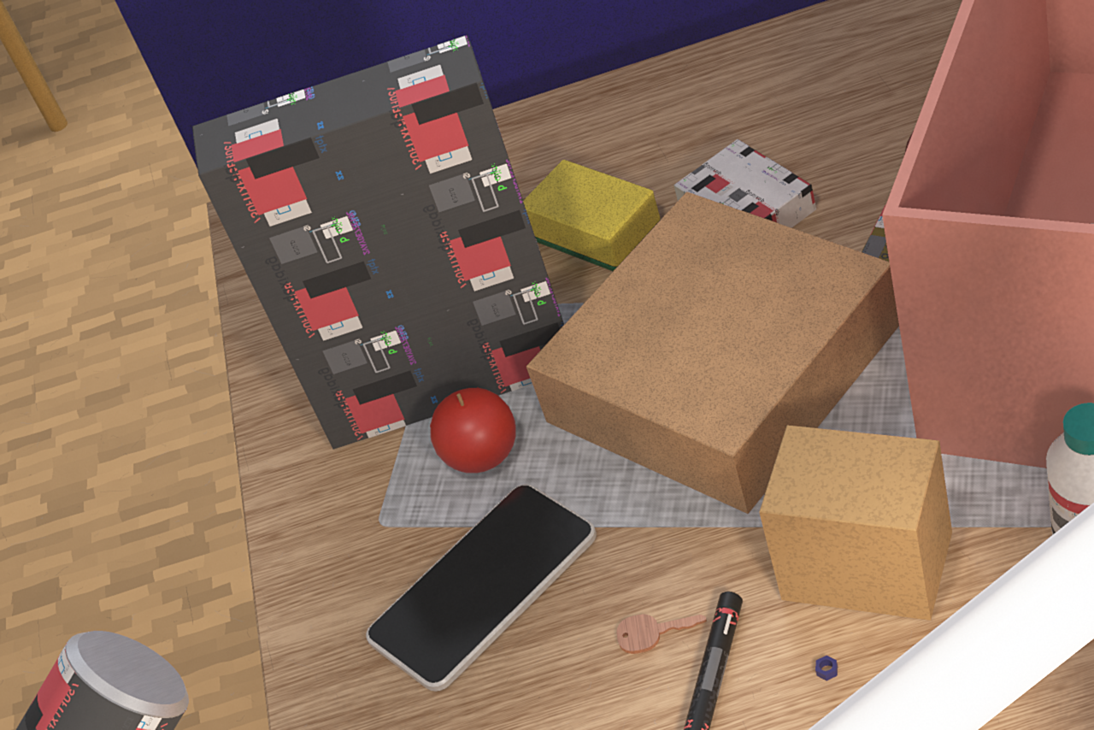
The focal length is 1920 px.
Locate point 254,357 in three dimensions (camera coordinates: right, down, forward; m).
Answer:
(-0.231, -0.006, 1.519)

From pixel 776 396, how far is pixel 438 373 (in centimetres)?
26.0

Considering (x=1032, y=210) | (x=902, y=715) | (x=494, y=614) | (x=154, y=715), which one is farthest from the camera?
(x=1032, y=210)

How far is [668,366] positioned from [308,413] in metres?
0.303

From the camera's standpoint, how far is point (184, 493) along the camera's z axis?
2.287 metres

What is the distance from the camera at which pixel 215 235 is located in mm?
1634

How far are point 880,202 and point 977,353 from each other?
292 mm

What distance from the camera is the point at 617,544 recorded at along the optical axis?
130.6cm

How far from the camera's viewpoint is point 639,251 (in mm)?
1403

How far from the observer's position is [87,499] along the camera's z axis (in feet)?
7.606

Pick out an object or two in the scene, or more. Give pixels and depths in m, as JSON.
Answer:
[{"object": "box", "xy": [858, 521], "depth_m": 1.152}]

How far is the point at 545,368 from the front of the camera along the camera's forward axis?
134.5cm

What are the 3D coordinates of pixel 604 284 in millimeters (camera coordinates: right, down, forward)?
(42, -58, 1389)

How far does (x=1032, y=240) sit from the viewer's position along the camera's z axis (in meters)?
1.113

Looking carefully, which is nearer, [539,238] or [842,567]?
[842,567]

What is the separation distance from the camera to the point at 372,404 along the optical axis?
1404mm

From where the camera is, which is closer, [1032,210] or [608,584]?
[608,584]

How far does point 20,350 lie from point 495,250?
137.7cm
